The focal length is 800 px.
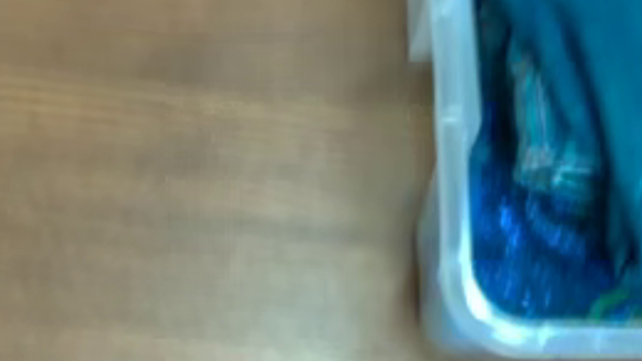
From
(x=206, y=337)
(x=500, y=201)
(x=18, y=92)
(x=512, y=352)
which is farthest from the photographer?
(x=18, y=92)

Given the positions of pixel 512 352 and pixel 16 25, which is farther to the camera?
pixel 16 25

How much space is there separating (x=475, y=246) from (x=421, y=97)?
12.7cm

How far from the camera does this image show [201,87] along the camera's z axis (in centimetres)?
45.2

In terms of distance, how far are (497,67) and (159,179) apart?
0.185 meters

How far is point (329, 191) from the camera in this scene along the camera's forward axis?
437 millimetres

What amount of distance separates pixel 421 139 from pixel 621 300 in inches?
5.45

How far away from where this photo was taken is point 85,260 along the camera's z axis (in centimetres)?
41.2

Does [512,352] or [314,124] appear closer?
[512,352]

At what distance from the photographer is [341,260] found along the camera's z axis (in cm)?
42.4

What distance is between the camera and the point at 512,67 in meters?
0.366

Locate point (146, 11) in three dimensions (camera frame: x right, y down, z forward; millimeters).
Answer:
(-102, -99, 466)

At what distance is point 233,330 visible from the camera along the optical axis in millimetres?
406

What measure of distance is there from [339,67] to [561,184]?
0.165m

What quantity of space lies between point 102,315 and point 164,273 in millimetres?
36

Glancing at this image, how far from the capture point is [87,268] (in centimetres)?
41.0

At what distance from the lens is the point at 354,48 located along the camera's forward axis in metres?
0.471

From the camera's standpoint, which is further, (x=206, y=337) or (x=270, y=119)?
(x=270, y=119)

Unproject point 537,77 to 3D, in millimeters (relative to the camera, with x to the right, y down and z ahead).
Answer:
(95, -45, 351)

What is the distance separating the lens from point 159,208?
1.393 feet

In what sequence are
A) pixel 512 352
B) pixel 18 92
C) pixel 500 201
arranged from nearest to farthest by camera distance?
pixel 512 352 → pixel 500 201 → pixel 18 92

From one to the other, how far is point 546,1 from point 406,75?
121 mm

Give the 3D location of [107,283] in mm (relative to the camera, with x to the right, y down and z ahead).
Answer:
(-108, 51, 409)
